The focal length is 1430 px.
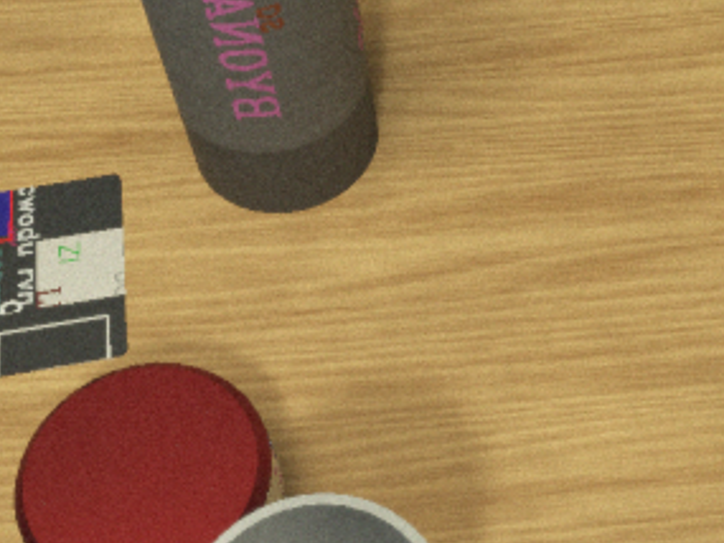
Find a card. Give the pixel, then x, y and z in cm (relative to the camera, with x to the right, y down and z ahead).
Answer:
(54, 277), at (-11.8, 0.2, 56.8)

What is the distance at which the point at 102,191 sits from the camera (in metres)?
0.589

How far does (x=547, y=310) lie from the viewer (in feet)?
1.763

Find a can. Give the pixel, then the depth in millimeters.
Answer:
(140, 485), 478 millimeters

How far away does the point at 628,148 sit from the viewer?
574mm

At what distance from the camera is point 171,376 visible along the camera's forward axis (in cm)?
49.9

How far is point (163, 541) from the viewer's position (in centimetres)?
46.7
